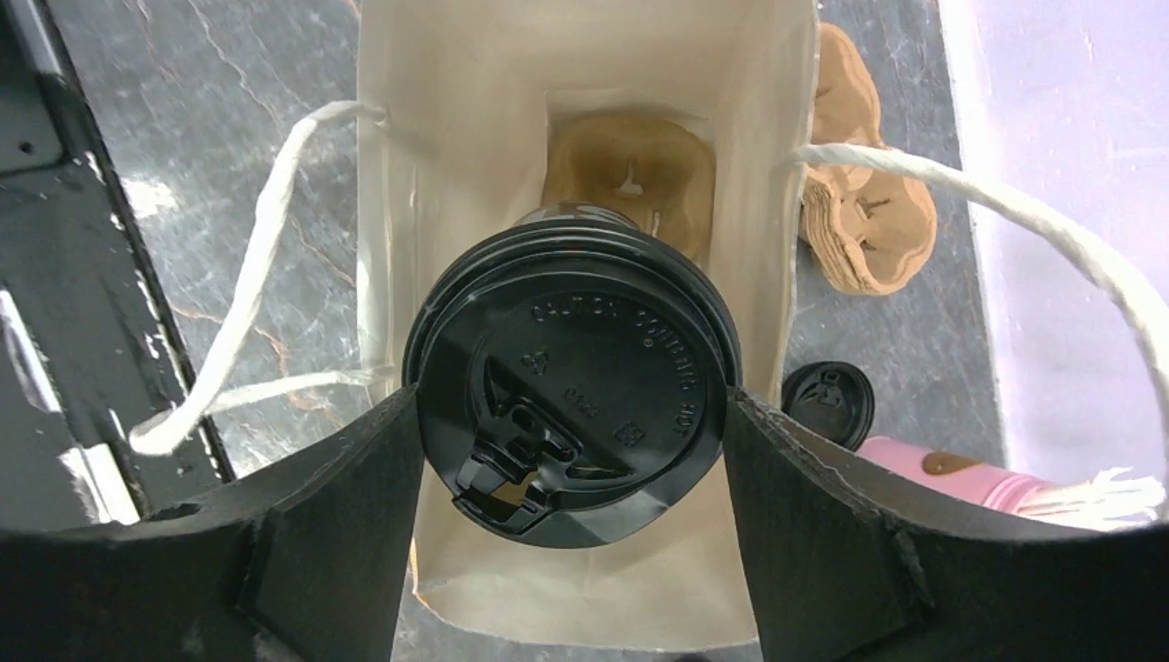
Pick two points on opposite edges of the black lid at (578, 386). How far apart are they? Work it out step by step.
Real size ≈ 8.7 cm
Endpoints: (534, 223), (620, 539)
Size in the image = √((620 - 534)² + (539 - 223)²) = 327 px
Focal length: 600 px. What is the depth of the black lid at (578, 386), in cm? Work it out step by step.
Depth = focal length · real size / size in the image = 600 · 8.7 / 327 = 16.0 cm
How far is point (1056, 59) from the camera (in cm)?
53.2
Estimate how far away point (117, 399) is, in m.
0.35
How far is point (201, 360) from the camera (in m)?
0.36
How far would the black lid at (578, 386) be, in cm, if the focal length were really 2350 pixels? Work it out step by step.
Depth = focal length · real size / size in the image = 2350 · 8.7 / 327 = 62.5 cm
